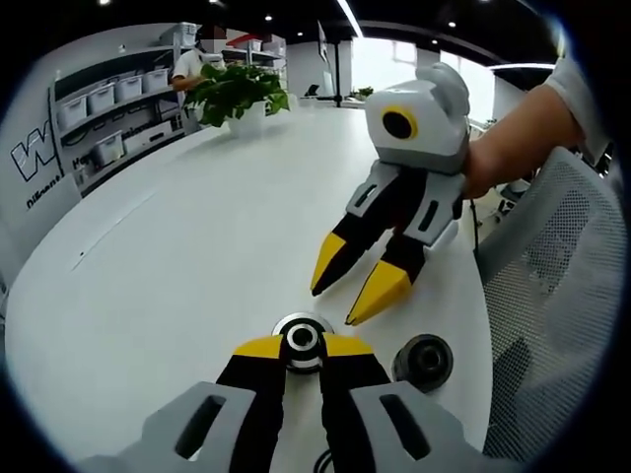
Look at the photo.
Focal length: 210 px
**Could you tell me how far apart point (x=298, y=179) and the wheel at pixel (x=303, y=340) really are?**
Going straight from point (x=298, y=179) to the wheel at pixel (x=303, y=340) covers 276 millimeters.

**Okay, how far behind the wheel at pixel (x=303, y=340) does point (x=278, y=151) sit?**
The distance from the camera to point (x=278, y=151) exceeds that to the wheel at pixel (x=303, y=340) by 361 millimeters.

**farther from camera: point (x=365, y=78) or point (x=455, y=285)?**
Of point (x=365, y=78) and point (x=455, y=285), the more distant from the viewpoint is point (x=365, y=78).

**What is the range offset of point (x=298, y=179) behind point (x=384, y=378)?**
How much farther point (x=298, y=179) is than point (x=384, y=378) from the camera: 282 millimeters.

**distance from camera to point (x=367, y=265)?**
Along the camera's viewing axis, point (x=367, y=265) is 194 millimeters out.

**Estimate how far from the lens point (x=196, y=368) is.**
In this image, the depth of point (x=196, y=368) is roughly 118 millimeters.

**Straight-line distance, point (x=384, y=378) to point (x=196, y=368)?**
A straight line from point (x=384, y=378) to point (x=196, y=368) would be 133 millimeters long.

